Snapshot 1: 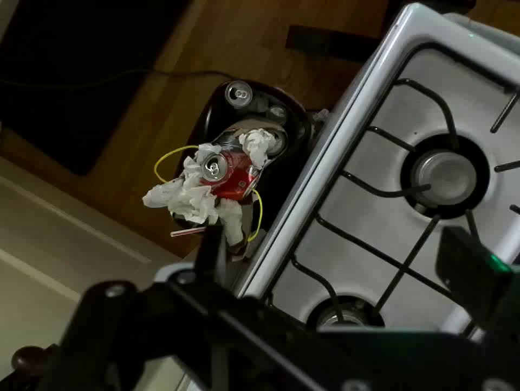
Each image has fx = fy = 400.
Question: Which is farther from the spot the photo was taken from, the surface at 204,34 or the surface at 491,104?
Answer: surface at 204,34

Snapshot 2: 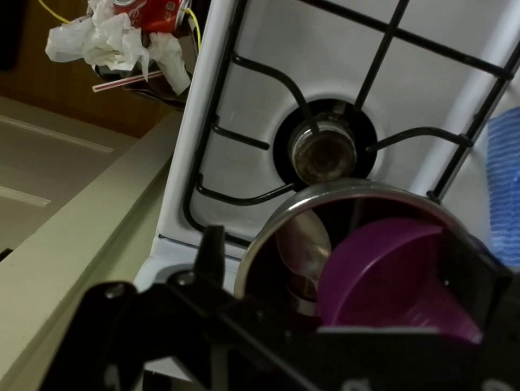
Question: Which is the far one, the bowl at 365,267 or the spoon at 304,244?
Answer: spoon

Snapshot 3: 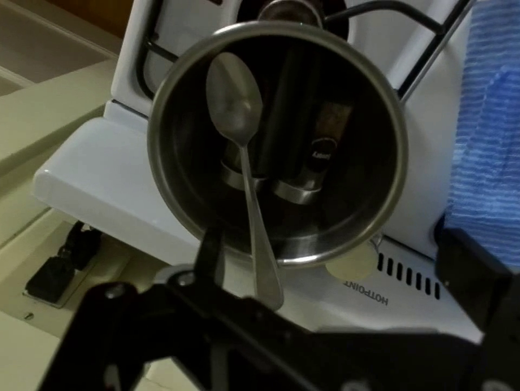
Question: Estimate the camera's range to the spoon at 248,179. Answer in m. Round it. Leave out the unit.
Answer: 0.30

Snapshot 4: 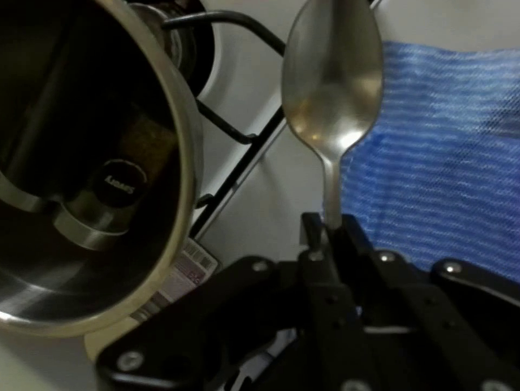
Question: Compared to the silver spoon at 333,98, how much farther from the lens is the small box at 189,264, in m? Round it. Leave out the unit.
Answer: 0.11

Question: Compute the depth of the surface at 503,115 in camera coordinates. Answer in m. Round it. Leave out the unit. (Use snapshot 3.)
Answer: 0.33

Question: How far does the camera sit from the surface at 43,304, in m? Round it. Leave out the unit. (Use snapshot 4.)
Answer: 0.21

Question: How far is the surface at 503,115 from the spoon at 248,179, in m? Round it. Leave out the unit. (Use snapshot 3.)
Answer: 0.22

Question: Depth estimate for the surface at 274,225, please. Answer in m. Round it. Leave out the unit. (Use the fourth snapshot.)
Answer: 0.29

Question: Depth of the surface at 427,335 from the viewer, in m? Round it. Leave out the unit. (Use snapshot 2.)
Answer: 0.10

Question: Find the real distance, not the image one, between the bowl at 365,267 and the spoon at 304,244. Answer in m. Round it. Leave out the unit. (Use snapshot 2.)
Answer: 0.08

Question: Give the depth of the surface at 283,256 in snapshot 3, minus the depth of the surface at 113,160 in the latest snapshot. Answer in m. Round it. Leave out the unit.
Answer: 0.10

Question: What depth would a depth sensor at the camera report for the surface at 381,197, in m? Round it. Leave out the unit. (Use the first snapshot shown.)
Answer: 0.45

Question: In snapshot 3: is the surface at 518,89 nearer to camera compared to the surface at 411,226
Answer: yes

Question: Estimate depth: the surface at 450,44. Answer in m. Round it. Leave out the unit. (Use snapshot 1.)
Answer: 0.43

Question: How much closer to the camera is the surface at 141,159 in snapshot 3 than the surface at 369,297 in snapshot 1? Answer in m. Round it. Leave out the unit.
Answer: 0.13

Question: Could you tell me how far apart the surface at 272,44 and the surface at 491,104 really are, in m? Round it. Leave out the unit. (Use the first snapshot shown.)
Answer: 1.03

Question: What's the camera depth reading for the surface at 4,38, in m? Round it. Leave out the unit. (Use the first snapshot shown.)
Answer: 1.46

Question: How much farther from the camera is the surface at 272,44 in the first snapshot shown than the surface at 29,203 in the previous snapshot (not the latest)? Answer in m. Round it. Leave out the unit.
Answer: 0.95

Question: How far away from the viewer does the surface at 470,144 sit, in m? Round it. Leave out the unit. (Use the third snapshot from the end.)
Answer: 0.33

